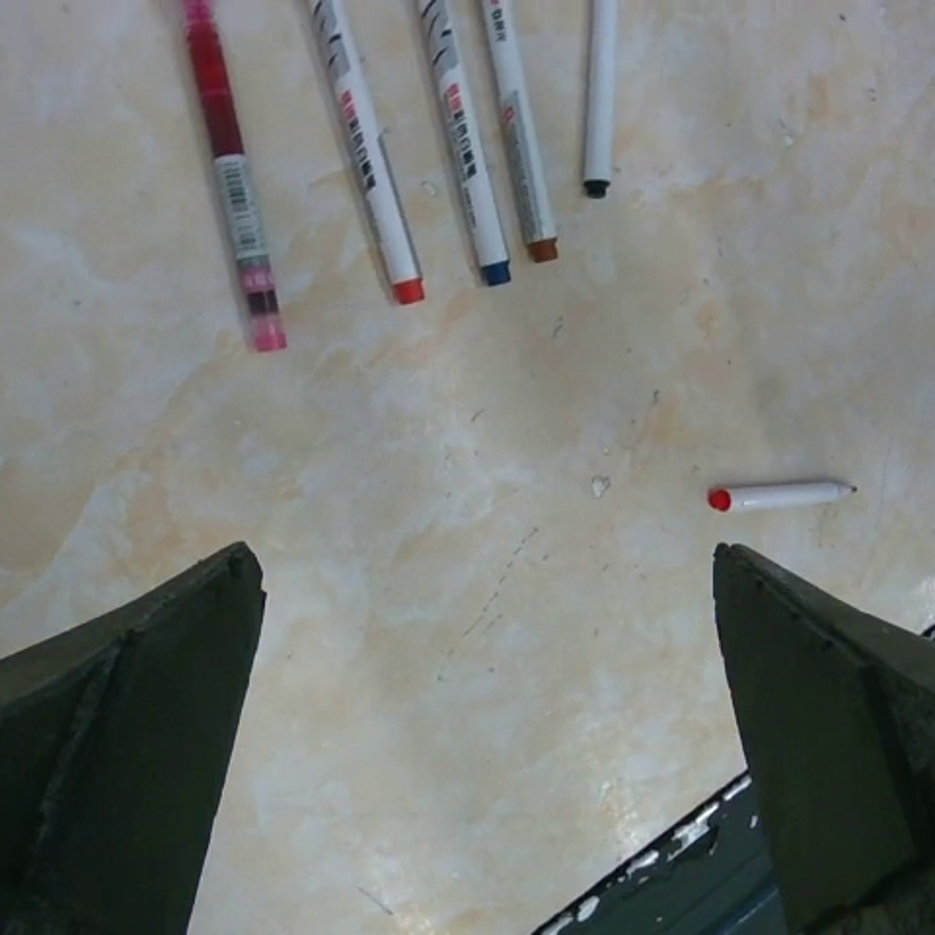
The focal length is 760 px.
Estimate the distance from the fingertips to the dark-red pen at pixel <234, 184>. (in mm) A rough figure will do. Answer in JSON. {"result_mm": 150}
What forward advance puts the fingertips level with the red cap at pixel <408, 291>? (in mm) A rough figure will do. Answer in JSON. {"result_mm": 126}
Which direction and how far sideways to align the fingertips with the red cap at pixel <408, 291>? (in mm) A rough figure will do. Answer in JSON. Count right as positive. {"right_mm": -28}
